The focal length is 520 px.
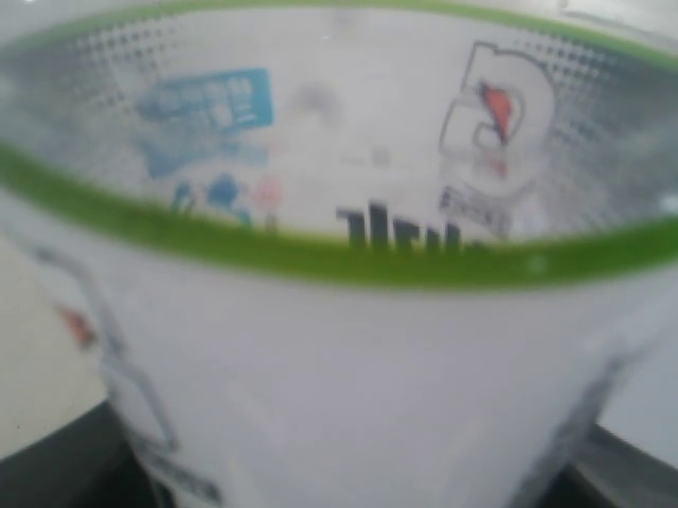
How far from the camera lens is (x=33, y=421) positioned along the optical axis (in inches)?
7.68

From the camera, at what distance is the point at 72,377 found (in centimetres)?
20.6

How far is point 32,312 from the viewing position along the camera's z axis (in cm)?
23.5

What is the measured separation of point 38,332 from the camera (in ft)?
0.740

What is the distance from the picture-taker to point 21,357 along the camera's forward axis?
0.218 metres

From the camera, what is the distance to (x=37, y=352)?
218 mm

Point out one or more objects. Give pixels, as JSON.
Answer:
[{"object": "white-and-green label", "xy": [339, 318]}]
